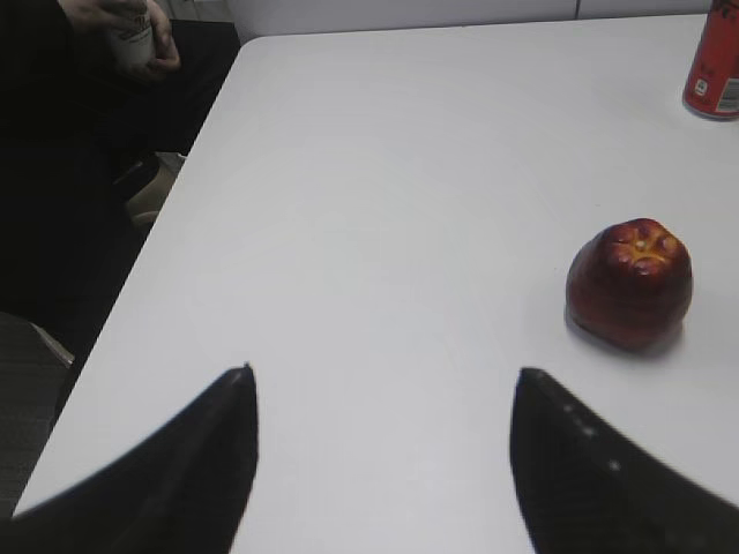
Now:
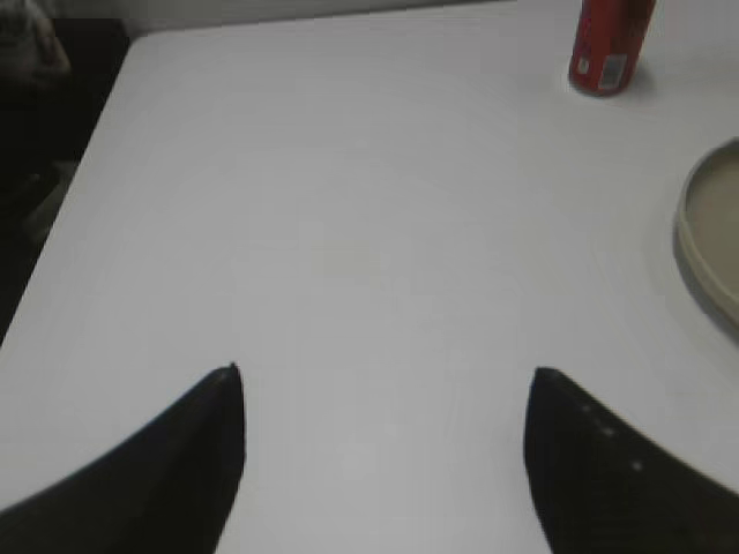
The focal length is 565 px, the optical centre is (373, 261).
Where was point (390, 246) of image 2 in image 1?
[482, 258]
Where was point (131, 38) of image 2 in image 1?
[241, 42]
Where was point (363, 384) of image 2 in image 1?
[446, 395]
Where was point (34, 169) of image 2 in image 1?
[140, 159]
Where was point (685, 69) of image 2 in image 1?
out of view
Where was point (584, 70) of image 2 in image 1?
[702, 92]
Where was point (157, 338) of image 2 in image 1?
[249, 328]
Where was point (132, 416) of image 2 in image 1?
hidden
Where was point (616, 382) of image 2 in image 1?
[720, 424]
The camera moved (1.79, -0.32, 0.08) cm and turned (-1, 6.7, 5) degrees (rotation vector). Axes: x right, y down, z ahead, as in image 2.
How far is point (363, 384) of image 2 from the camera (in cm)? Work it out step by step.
In image 1: (446, 395)
Lens distortion: small
With the camera's turn undone = (446, 395) rotated by (1, -6.7, -5) degrees = (390, 380)
Shift in x = 390 - 363 = 27 px
Pixels from centre = 390 - 373 = 17 px
Depth = (focal length * move right - pixels from centre * move ahead) / shift = (565 * 1.79 - 17 * 0.08) / 27 = (1011.35 - 1.36) / 27 = 1009.99 / 27 = 37.4 cm
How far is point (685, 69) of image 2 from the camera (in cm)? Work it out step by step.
In image 1: out of view, so can't triangulate
Depth: about 55.3 cm
